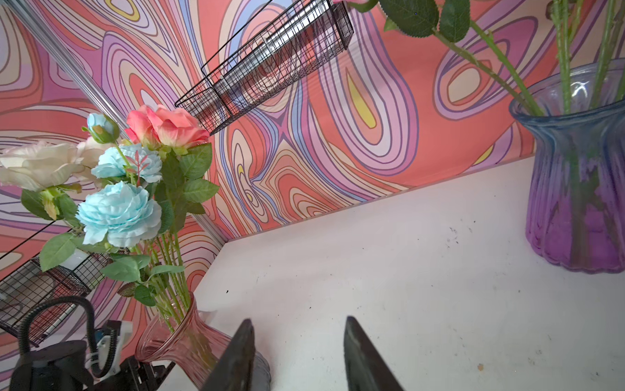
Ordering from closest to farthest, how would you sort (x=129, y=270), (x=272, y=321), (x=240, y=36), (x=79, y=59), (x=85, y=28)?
(x=129, y=270) → (x=272, y=321) → (x=240, y=36) → (x=85, y=28) → (x=79, y=59)

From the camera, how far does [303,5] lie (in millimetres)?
496

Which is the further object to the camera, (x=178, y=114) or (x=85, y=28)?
(x=85, y=28)

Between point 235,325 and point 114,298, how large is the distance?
0.414 m

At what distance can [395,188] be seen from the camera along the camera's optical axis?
2.210 feet

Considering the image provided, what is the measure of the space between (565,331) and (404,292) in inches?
7.26

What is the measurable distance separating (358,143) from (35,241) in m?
0.870

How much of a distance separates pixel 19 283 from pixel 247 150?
629 mm

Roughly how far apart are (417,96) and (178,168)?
512mm

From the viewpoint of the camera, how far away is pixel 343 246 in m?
0.586

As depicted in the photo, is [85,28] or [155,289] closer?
[155,289]

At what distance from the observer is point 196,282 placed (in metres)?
0.877

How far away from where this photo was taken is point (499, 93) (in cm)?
50.6

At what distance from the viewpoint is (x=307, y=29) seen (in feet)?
1.633

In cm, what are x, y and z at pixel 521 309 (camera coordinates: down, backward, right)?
(14.1, -32.9, 27.5)

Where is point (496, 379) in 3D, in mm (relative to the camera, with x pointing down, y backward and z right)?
(202, -289, 215)

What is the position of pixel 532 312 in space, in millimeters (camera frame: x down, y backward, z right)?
(141, -322, 281)

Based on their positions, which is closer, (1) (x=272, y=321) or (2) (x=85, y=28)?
(1) (x=272, y=321)

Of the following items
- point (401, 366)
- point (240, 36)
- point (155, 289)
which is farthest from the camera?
point (240, 36)

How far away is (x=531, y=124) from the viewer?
0.267m

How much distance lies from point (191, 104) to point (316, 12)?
44.9 cm

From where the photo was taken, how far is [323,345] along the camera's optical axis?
417 millimetres

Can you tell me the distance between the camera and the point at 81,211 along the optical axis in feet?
0.731
